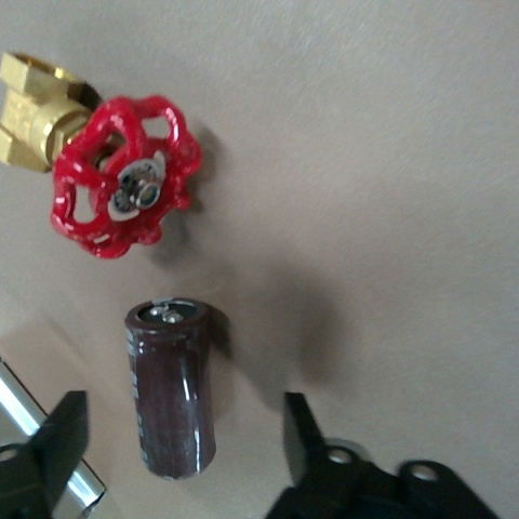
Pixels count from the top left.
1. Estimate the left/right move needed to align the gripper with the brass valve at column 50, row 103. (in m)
0.041 m to the left.
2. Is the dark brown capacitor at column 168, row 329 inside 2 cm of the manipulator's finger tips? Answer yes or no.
No.
